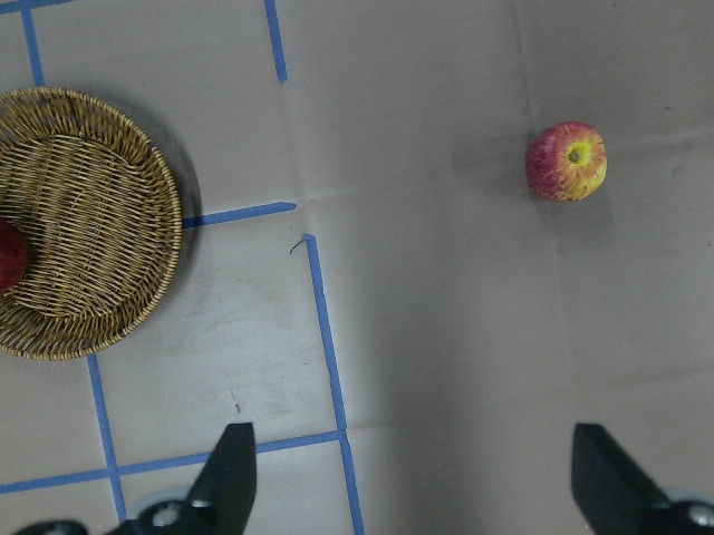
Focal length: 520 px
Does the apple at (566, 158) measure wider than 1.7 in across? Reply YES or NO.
YES
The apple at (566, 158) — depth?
It's about 44.4 cm away.
